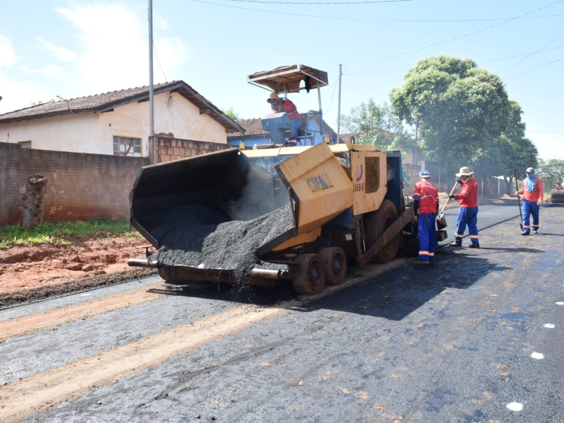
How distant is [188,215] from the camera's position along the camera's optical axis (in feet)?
21.3

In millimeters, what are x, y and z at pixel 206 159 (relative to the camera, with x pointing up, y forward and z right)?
(693, 6294, -1005)

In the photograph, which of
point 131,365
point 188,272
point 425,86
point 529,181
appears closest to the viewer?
point 131,365

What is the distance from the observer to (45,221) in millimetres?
9836

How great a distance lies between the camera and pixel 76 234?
914cm

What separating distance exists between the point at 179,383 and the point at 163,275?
306 cm

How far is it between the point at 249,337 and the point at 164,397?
1.17 metres

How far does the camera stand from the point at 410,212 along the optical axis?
764 centimetres

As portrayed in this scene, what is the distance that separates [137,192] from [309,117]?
10.3 feet

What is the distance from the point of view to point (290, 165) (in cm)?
492

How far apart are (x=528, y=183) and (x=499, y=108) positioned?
64.4 ft

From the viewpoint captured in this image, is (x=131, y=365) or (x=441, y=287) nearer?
(x=131, y=365)

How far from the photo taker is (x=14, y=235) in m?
8.49

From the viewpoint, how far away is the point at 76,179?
34.6 feet

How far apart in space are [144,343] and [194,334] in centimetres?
43

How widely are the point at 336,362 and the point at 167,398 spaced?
1262 millimetres

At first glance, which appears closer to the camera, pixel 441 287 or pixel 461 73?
pixel 441 287

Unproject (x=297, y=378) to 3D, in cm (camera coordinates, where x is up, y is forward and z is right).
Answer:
(-116, 327, 11)

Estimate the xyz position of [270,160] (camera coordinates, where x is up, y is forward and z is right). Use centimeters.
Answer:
(70, 638, -16)

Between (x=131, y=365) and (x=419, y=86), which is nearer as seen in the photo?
(x=131, y=365)

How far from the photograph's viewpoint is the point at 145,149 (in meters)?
16.1

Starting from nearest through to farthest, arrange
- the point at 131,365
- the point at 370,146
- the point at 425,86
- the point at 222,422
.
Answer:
the point at 222,422, the point at 131,365, the point at 370,146, the point at 425,86

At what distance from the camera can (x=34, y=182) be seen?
29.5ft
